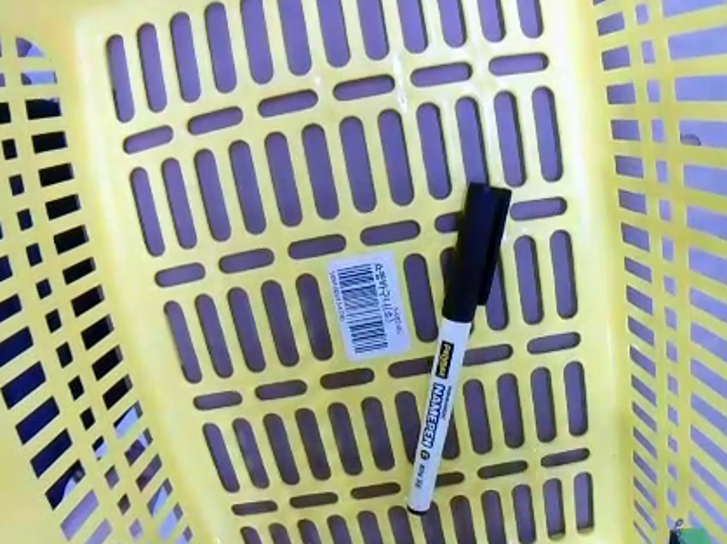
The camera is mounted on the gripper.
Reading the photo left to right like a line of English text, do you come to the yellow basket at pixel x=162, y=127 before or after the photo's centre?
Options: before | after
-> before
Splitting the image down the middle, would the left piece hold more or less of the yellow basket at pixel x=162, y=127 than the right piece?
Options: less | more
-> more
